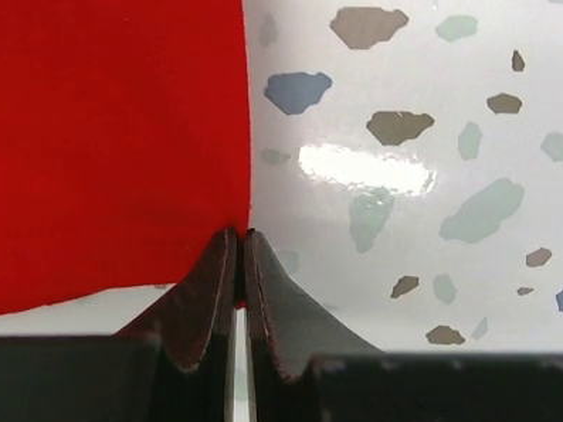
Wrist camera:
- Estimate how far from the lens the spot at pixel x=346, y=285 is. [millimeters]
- It's about 184 millimeters away.
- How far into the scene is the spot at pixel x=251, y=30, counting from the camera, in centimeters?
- Roughly 15.1 centimeters from the viewpoint.
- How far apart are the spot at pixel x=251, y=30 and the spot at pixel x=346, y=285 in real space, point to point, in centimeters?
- About 8.6 centimeters.
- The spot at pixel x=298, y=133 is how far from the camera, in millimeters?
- Roughly 164 millimeters from the viewpoint.
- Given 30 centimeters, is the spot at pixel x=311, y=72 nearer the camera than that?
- yes
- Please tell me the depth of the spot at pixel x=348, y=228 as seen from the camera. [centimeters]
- About 17.6 centimeters.
